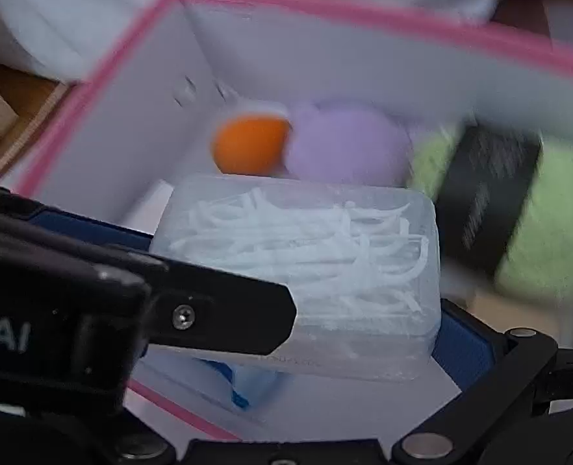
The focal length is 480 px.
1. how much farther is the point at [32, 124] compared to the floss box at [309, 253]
25.8 cm.
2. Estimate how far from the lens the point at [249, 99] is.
33.9 cm.
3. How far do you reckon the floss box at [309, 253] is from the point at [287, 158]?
16.8 cm.
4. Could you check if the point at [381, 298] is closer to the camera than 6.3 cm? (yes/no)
No.
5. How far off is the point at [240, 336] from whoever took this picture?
9.4 cm.
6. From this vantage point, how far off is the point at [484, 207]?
20.6 cm.
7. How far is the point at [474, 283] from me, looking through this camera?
23.2 cm.
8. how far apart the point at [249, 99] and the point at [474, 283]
20.4 cm.
